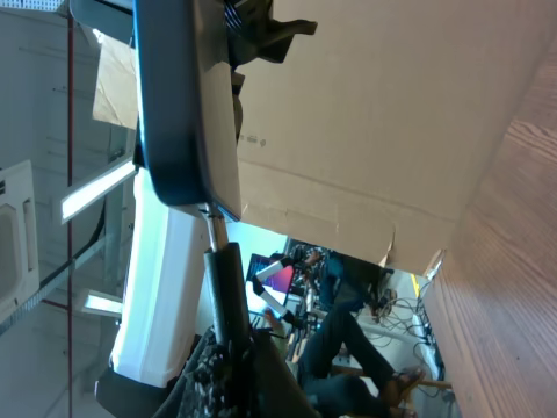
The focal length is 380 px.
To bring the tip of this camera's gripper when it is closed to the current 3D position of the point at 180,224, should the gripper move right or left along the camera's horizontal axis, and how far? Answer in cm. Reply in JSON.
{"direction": "left", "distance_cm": 5.8}

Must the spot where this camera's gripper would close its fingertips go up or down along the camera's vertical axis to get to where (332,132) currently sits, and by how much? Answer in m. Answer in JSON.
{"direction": "up", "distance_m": 0.190}

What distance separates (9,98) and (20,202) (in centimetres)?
106.2

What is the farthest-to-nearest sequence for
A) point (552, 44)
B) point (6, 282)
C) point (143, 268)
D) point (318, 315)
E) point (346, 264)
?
point (346, 264) > point (318, 315) > point (6, 282) > point (552, 44) > point (143, 268)

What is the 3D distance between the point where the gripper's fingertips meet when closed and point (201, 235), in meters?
0.169

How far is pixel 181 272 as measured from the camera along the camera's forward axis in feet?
0.857

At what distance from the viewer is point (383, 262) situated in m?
0.870

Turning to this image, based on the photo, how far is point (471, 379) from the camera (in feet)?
2.020

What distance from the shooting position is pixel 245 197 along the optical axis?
85.8 cm

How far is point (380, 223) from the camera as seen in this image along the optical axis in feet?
2.754

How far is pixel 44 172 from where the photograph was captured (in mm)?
3204

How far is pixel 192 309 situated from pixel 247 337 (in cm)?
20.9

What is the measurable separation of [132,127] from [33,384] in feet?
13.537

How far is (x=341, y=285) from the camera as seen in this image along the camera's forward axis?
348.5 centimetres

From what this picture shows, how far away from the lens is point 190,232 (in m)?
0.251

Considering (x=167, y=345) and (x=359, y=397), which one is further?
(x=359, y=397)

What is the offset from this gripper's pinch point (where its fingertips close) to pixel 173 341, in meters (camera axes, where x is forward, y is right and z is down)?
(0.185, -0.072, 0.066)

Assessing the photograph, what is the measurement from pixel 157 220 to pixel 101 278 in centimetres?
403.6

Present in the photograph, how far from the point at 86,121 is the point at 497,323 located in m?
3.678

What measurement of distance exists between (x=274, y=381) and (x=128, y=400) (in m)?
0.273

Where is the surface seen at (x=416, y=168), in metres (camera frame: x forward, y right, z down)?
(0.788, 0.276, -0.081)

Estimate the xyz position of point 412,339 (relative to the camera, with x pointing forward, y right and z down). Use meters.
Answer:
(2.757, 0.944, 0.928)

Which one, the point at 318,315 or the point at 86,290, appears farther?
the point at 86,290

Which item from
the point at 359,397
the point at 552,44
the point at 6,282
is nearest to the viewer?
the point at 552,44

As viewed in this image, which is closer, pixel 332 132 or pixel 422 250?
pixel 332 132

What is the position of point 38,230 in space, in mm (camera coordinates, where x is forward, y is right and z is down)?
(3249, -2187, 196)

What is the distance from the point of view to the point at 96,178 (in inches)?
111.72
